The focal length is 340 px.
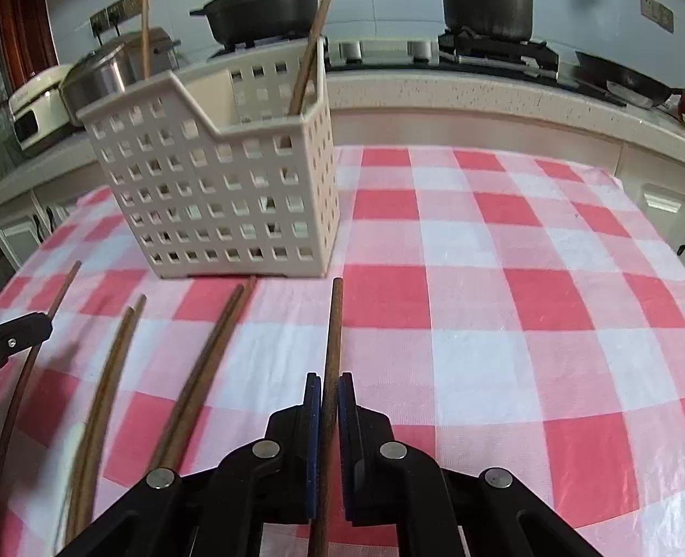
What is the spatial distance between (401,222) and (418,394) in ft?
0.509

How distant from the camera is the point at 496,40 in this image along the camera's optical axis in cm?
46.2

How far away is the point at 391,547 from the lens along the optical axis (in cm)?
10.2

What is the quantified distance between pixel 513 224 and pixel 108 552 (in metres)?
0.313

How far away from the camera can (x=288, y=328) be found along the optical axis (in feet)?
0.645

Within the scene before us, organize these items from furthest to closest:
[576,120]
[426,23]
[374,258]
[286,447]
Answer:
[426,23], [576,120], [374,258], [286,447]

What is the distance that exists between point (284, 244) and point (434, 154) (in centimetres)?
26.8

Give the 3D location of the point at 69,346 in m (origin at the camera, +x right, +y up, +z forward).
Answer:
(-0.216, -0.049, 0.198)

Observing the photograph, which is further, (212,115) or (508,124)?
(508,124)

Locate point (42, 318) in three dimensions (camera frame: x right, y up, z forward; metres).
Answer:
(-0.199, -0.022, 0.157)

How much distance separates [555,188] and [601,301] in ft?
0.590

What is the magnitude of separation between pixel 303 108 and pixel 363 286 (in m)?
0.122

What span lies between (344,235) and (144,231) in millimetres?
153

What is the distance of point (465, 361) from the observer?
0.551ft

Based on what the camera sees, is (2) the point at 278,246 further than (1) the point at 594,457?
Yes

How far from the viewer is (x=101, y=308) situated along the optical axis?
22.8 centimetres

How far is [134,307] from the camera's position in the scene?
0.728ft

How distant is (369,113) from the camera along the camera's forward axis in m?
0.385

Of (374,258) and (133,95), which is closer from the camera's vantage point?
(133,95)

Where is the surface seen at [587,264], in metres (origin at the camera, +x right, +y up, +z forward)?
(0.196, 0.015, 0.218)

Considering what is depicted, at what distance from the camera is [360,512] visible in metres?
0.059

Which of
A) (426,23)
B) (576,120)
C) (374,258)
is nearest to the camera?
(374,258)

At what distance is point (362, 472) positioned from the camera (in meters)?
0.068
